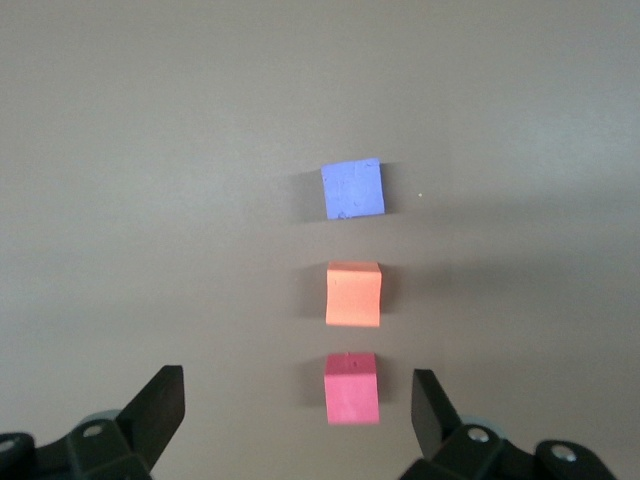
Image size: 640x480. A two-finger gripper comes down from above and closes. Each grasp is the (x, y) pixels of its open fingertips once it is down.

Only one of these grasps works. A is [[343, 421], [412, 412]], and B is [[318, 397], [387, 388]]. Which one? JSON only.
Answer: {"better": "B", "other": "slips"}

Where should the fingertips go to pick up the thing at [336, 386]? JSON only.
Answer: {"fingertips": [[318, 386], [384, 384]]}

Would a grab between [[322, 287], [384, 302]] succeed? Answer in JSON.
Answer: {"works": true}

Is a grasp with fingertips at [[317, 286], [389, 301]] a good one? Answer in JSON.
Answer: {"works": true}

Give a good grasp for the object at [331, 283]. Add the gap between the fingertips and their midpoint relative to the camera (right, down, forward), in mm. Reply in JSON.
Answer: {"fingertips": [[319, 290], [386, 292]], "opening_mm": 80, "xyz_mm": [36, 56, 462]}

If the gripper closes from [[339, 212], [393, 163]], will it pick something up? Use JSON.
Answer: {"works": false, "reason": "finger_hits_object"}

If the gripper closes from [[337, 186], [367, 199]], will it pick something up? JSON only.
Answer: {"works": false, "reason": "too_narrow"}

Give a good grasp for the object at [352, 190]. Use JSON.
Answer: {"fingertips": [[317, 194], [389, 185]]}

